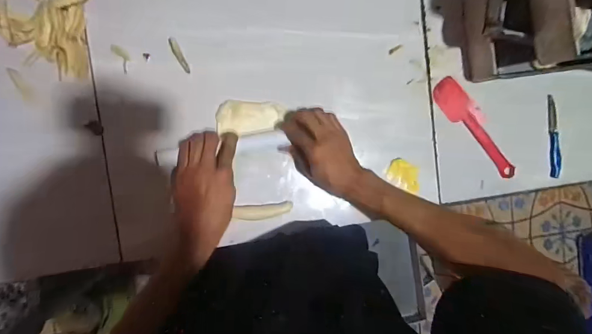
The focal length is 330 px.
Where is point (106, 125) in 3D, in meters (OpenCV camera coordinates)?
(-0.267, -0.059, 0.471)

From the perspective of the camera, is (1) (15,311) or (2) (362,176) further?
(1) (15,311)

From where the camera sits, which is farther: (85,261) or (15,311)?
(15,311)

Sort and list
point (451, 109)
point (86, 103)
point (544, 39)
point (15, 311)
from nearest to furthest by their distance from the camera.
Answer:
point (544, 39)
point (86, 103)
point (451, 109)
point (15, 311)

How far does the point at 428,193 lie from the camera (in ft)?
1.776

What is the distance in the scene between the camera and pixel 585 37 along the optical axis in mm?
445

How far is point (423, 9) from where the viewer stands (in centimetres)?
52.6

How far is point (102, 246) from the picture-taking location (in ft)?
1.555

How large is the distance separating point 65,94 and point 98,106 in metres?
0.043

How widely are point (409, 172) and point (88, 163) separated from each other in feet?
1.558

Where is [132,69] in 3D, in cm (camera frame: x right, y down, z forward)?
(-23.0, -13.7, 47.0)

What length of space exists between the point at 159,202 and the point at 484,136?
0.513m

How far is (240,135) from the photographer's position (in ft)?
1.622

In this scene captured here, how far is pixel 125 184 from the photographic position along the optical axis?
0.484 meters

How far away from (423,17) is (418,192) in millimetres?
276

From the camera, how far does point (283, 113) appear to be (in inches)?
19.70

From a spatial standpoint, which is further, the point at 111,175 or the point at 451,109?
the point at 451,109

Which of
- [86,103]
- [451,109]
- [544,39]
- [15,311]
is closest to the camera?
[544,39]

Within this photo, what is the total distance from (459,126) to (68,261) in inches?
23.90

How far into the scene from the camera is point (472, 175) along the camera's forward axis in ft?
1.809

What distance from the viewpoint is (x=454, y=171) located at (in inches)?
21.56

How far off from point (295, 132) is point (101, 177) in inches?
11.19

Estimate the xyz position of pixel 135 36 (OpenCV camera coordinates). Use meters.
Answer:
(-0.222, -0.180, 0.463)
